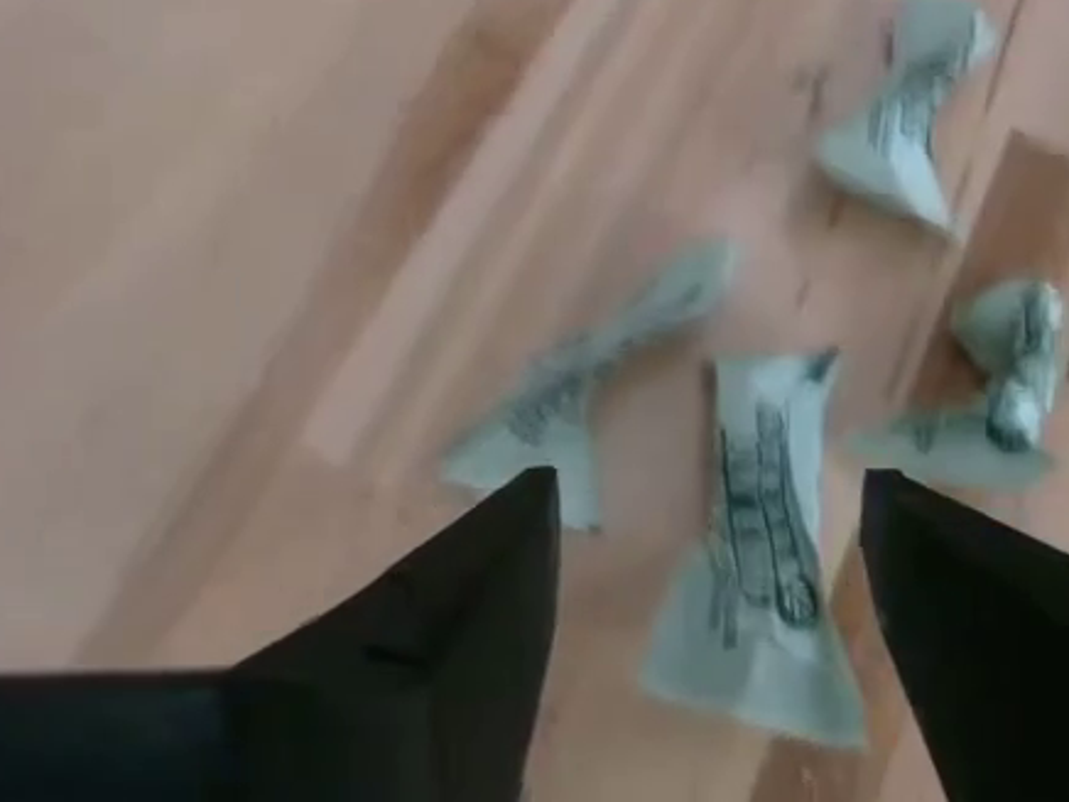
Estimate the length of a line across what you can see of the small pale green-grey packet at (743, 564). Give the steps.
Physical size ≈ 5.5 cm
Opposite edges: (729, 359), (755, 723)
Apparent size = √((755 − 729)² + (723 − 359)²) = 365 px
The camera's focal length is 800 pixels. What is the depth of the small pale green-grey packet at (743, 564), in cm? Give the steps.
Depth = focal length × physical size / apparent size = 800 × 5.5 / 365 = 12.1 cm
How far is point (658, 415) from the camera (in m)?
0.132
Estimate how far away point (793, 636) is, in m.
0.117
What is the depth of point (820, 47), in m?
0.155
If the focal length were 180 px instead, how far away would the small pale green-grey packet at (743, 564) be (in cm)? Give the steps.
Depth = focal length × physical size / apparent size = 180 × 5.5 / 365 = 2.7 cm
